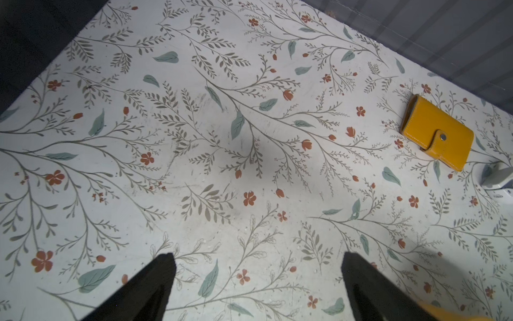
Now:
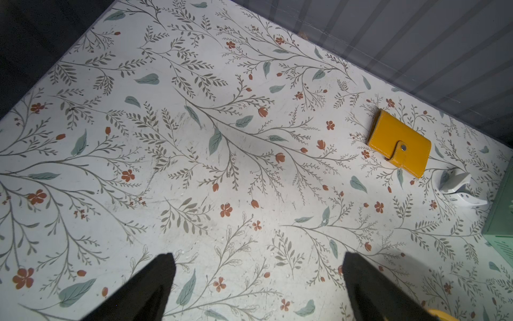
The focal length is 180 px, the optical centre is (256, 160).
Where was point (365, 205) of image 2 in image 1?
[399, 198]
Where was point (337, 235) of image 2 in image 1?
[368, 230]
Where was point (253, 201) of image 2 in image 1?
[278, 190]
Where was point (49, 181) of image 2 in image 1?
[67, 162]
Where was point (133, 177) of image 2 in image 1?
[152, 161]
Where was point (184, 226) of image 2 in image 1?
[205, 214]
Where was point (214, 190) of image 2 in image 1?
[237, 177]
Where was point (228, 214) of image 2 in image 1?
[251, 203]
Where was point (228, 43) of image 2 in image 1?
[250, 21]
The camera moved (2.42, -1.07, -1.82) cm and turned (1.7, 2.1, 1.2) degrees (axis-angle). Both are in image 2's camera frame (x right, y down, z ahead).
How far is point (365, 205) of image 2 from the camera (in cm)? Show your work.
Same point in image 1: (399, 198)
Lens distortion: small
With the camera's turn undone = (399, 198) rotated by (-1.7, -2.1, -1.2) degrees = (390, 200)
Shift in x = 390 - 365 = 25 px
Pixels from centre = 390 - 256 = 134 px
Depth = (focal length * move right - pixels from centre * move ahead) / shift = (180 * 2.42 - 134 * (-1.82)) / 25 = (435.6 - (-243.88)) / 25 = 679.48 / 25 = 27.2 cm
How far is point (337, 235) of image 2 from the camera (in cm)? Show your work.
Same point in image 1: (368, 230)
Lens distortion: small
With the camera's turn undone = (368, 230) rotated by (-1.7, -2.1, -1.2) degrees = (362, 232)
Shift in x = 362 - 337 = 25 px
Pixels from centre = 362 - 256 = 106 px
Depth = (focal length * move right - pixels from centre * move ahead) / shift = (180 * 2.42 - 106 * (-1.82)) / 25 = (435.6 - (-192.92)) / 25 = 628.52 / 25 = 25.1 cm
